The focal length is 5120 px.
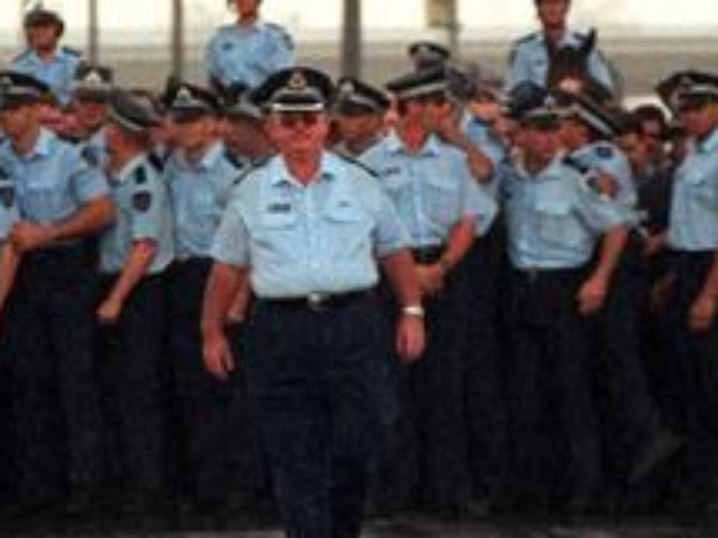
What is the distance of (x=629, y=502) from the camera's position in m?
23.0

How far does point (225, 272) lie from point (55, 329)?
14.8ft

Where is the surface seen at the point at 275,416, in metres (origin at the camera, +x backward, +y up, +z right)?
(-18.07, -0.52, -0.29)

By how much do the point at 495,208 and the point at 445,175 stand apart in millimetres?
545

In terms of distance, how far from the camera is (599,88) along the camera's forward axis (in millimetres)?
24285

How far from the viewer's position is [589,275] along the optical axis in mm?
22935

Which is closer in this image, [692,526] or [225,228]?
[225,228]

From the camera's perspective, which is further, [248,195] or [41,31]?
[41,31]

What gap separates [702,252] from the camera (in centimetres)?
2298

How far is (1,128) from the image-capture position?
74.7 feet

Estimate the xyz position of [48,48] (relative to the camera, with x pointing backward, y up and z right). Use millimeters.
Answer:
(-26178, 1129, -1590)

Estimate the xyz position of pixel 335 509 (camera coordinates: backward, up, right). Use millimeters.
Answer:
(-17875, -840, -82)

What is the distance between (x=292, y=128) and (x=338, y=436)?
1099 millimetres

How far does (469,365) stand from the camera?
2275 cm

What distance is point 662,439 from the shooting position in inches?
894

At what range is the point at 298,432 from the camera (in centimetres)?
1804

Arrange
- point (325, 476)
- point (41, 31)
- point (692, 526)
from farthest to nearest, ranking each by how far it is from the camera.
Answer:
point (41, 31)
point (692, 526)
point (325, 476)

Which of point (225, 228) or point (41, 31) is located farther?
point (41, 31)

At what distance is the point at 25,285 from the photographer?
898 inches

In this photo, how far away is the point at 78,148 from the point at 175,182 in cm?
47

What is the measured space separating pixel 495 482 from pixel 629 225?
1.30 m

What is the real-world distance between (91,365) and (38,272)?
19.3 inches

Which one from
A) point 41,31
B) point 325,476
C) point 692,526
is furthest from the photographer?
point 41,31
